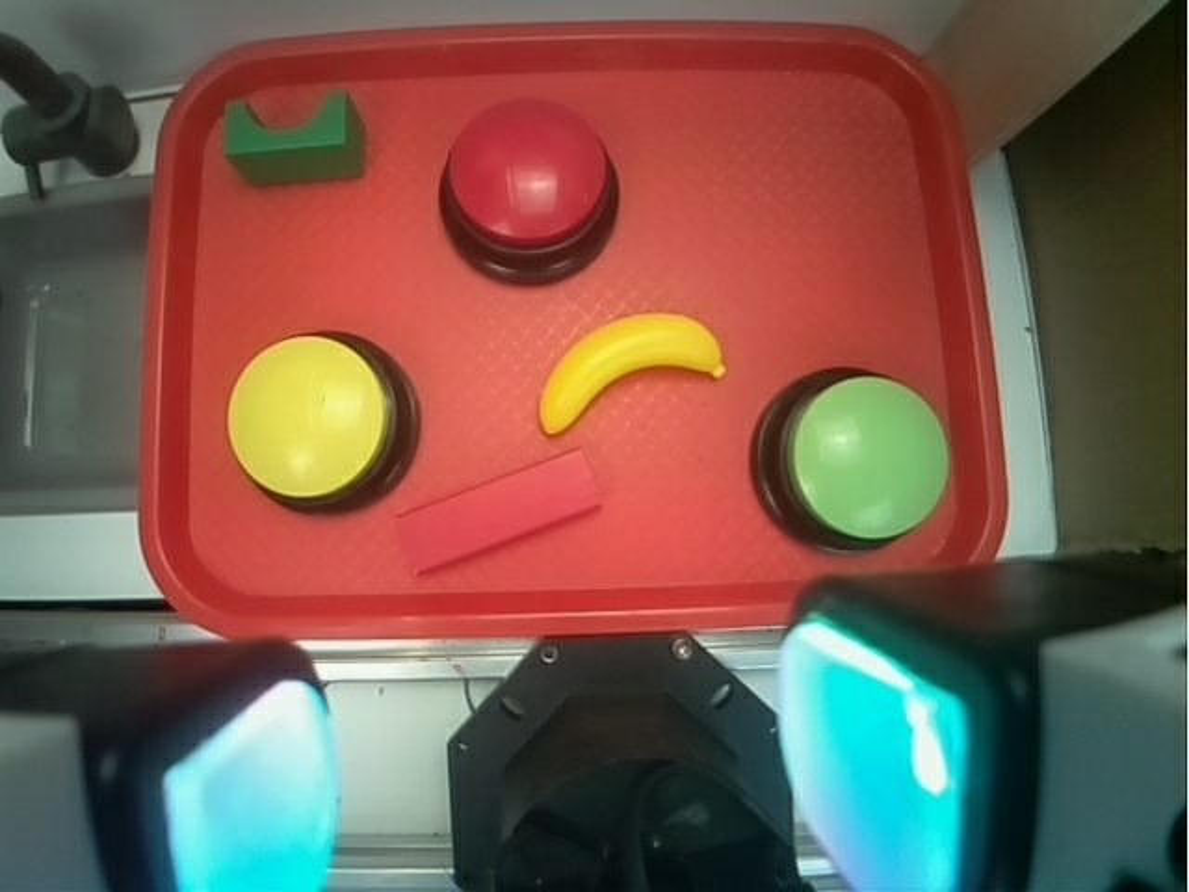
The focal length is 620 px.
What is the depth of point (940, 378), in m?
0.297
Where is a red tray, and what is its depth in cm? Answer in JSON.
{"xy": [558, 578], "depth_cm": 28.5}
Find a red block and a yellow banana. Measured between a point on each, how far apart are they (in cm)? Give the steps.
Red block: pixel (496, 510), depth ≈ 27.4 cm
Yellow banana: pixel (623, 363), depth ≈ 27.6 cm
Offset across the image ≈ 8.7 cm
Depth offset = 27.6 - 27.4 = 0.2 cm
Total distance = √(offset across the image² + depth offset²) = √(8.7² + 0.2²) = 8.7 cm
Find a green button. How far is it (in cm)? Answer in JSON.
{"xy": [864, 458], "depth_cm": 25.7}
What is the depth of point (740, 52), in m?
0.303
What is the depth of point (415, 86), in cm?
30.3
